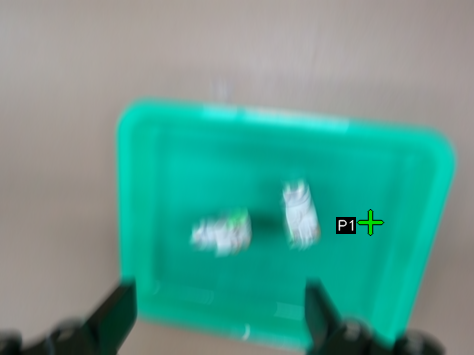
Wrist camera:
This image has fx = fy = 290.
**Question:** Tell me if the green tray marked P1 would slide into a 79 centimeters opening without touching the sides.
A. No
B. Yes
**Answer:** B

